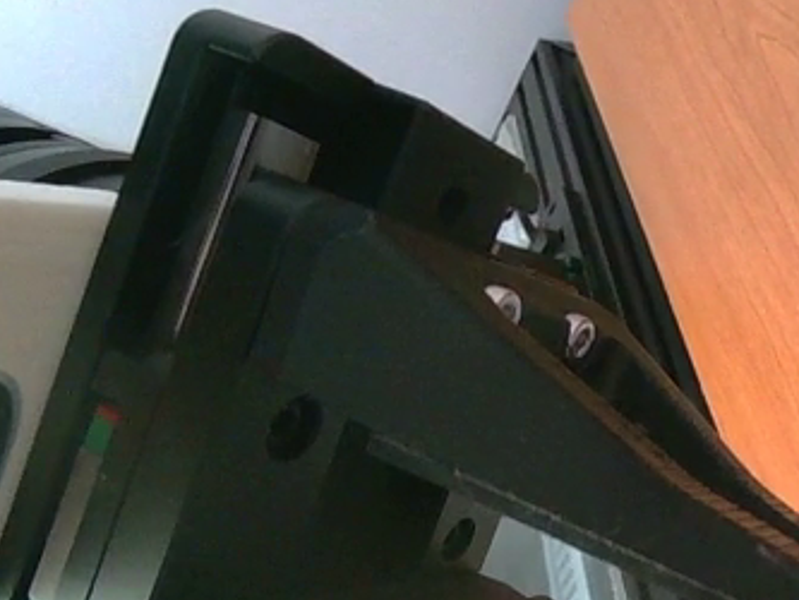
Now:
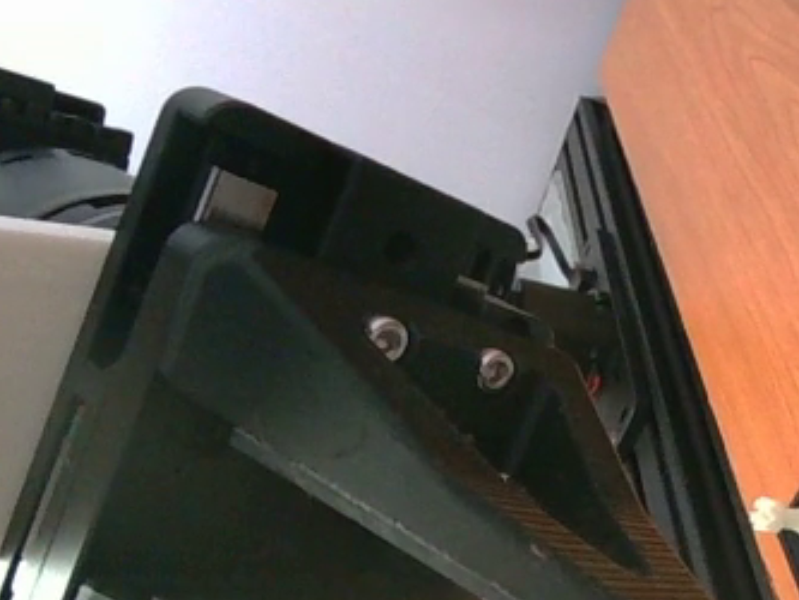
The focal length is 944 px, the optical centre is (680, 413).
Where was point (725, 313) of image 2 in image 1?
[724, 302]
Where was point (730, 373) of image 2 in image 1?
[729, 365]
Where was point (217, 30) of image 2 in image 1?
out of view
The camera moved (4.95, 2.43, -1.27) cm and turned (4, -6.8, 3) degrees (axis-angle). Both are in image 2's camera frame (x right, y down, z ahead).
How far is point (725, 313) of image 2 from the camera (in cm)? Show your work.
In image 1: (724, 302)
Lens distortion: small
With the camera's turn undone = (724, 302) rotated by (-4, 6.8, -3) degrees = (833, 362)
Disparity in x = 833 - 725 = 108 px
Pixels from centre = 833 - 680 = 153 px
Depth = (focal length · move right - pixels from centre · move ahead) / disparity = (944 · 4.95 - 153 · (-1.27)) / 108 = (4672.8 - (-194.31)) / 108 = 4867.11 / 108 = 45.1 cm
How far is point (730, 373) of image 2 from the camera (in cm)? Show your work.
In image 1: (729, 365)
Lens distortion: small
With the camera's turn undone = (729, 365) rotated by (-4, 6.8, -3) degrees = (842, 425)
Disparity in x = 842 - 730 = 112 px
Pixels from centre = 842 - 680 = 162 px
Depth = (focal length · move right - pixels from centre · move ahead) / disparity = (944 · 4.95 - 162 · (-1.27)) / 112 = (4672.8 - (-205.74)) / 112 = 4878.54 / 112 = 43.6 cm
